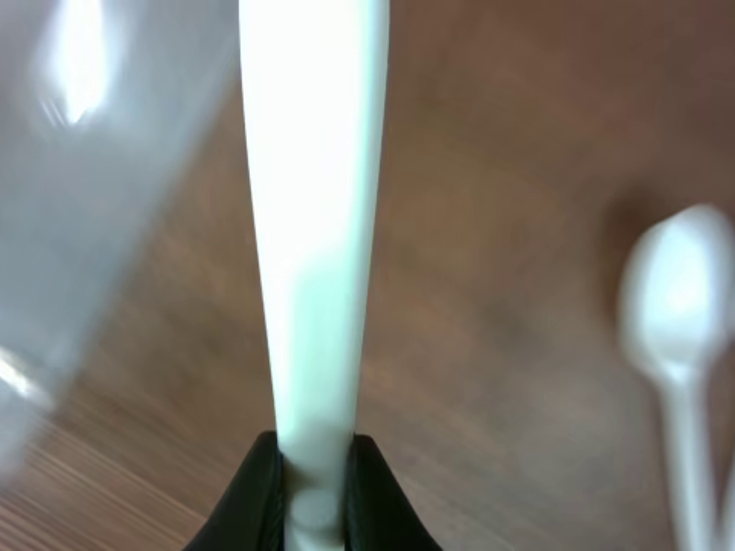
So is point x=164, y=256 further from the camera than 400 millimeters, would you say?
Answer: no
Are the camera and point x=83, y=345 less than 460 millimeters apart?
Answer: yes
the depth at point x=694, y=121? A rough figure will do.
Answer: The depth is 189 millimeters.
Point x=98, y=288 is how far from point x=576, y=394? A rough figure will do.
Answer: 190 millimeters or so.
